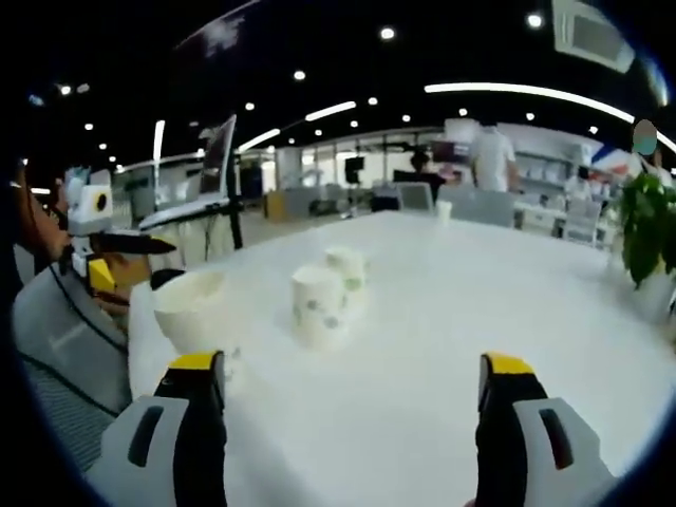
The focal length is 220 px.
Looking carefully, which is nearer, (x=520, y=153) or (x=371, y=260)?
(x=371, y=260)

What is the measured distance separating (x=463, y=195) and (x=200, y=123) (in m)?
5.134

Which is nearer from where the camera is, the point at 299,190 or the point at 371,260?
the point at 371,260

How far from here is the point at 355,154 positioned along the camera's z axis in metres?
5.297

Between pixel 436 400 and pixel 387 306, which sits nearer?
pixel 436 400

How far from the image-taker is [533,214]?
74.33 inches

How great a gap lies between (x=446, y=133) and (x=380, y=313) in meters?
5.368

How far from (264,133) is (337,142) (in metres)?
1.947

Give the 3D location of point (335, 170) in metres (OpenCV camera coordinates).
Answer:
(-0.344, -2.186, 5.378)

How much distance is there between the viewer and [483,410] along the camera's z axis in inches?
2.43

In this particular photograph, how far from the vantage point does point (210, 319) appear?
0.140m

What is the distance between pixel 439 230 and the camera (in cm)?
77.6

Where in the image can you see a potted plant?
[648, 227]

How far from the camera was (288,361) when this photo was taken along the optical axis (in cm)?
21.2

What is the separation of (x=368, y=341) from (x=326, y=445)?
134 millimetres

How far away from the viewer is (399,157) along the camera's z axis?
5.104 meters

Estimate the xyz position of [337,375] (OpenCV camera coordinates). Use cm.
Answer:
(-1.1, 11.5, 19.5)

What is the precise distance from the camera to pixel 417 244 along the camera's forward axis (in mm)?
608

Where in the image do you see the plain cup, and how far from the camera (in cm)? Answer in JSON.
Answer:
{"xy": [192, 312], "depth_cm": 12.9}
